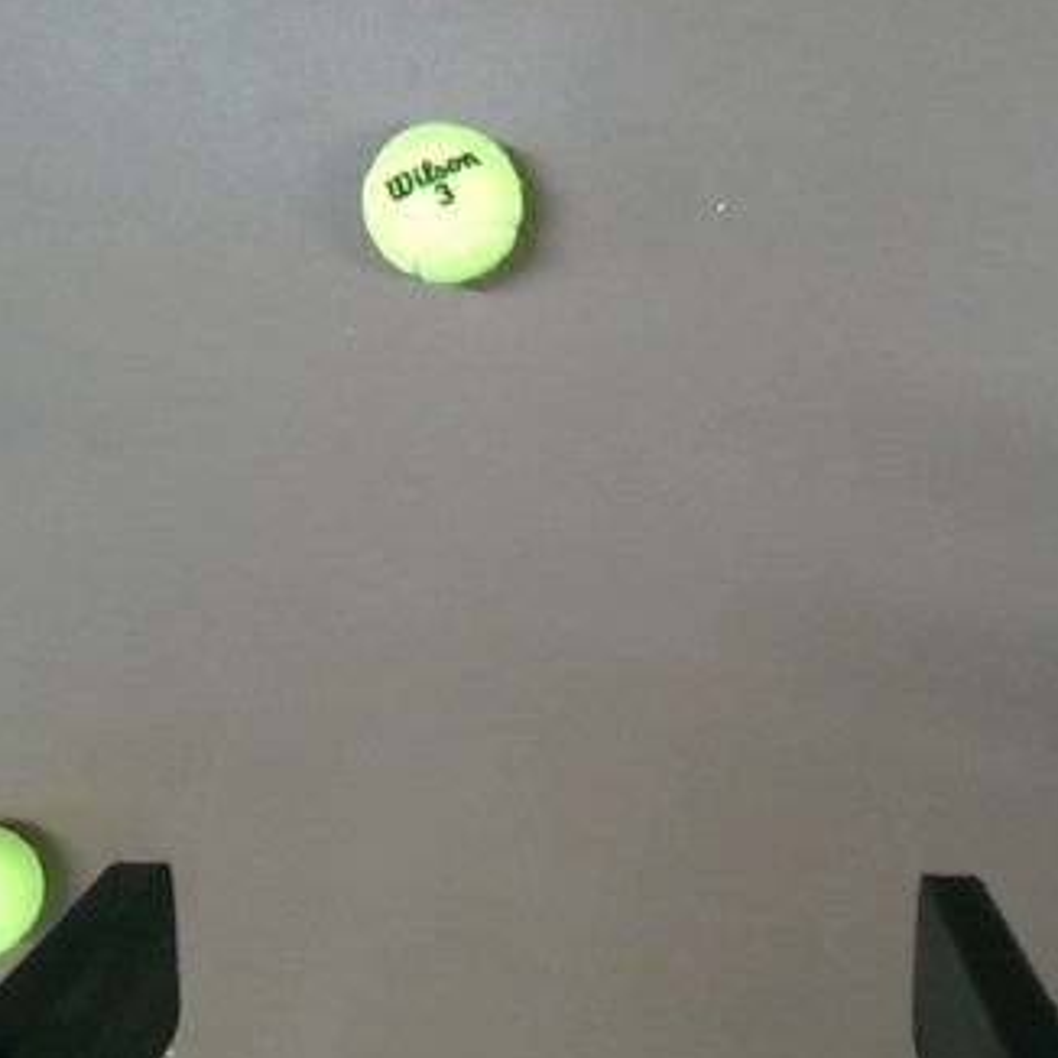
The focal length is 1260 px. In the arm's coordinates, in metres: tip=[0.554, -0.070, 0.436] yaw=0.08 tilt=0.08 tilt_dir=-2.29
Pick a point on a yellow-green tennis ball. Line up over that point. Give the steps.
Yellow-green tennis ball: pixel (439, 186)
Going straight down, the gripper lands at: (656, 468)
Error right in the image ≈ -0.085 m
Error up in the image ≈ 0.128 m
Image right, in the arm's axes = (cos(yaw), sin(yaw)) = (cos(0.08), sin(0.08)) = (0.997, 0.080)
Image up, in the arm's axes = (-sin(yaw), cos(yaw)) = (-0.080, 0.997)
Move = error right · image right + error up · image up = -0.085 · (0.997, 0.080) + 0.128 · (-0.080, 0.997) = (-0.095, 0.121) m
Target = tip + move = (0.554, -0.070) + (-0.095, 0.121) = (0.459, 0.051) m
Length of the move = √((-0.095)² + 0.121²) = 0.154 m
Lined up already (within 0.02 m)? 0.154 ≥ 0.02, so no
